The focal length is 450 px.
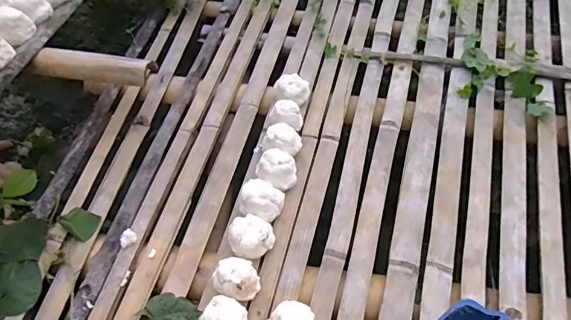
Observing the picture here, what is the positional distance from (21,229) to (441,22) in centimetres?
99.3

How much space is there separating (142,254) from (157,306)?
10.0 centimetres

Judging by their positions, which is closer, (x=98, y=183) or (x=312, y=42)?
(x=98, y=183)

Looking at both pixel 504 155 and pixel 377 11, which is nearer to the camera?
pixel 504 155

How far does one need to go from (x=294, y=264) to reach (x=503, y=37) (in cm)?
72.5

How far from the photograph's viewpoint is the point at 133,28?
1124 mm

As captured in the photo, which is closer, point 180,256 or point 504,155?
point 180,256

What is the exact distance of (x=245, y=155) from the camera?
2.976 ft

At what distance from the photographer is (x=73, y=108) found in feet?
5.683

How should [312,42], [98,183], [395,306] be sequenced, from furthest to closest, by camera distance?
[312,42] > [98,183] > [395,306]

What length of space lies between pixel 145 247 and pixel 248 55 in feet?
1.705

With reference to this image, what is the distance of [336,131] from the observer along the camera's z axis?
93.1cm

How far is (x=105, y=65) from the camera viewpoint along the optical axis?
0.880 meters

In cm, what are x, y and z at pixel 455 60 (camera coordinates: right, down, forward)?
(37.6, -22.0, 101.8)

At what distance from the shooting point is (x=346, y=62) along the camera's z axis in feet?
3.405

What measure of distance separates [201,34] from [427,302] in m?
0.798

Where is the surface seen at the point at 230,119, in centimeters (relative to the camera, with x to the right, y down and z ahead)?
(-11.8, -8.6, 97.0)

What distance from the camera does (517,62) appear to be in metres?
0.997

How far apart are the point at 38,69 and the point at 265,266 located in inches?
22.92

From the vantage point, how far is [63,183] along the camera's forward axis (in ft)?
2.826

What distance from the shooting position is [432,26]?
1099mm

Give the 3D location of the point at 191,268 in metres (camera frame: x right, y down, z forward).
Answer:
(-0.162, 0.186, 0.771)

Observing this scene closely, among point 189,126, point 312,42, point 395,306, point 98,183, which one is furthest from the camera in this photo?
point 312,42
